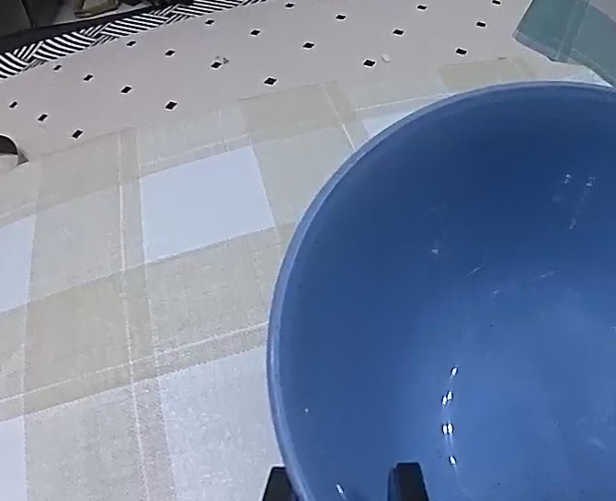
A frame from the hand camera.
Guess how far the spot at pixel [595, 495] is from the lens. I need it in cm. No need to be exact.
~15 cm
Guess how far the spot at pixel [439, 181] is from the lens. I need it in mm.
~167 mm
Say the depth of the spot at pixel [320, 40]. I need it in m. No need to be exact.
~1.15 m
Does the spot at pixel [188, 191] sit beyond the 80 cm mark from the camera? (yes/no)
no
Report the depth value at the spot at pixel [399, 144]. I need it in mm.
~157 mm
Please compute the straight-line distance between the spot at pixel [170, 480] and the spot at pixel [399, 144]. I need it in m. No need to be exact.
~0.17 m
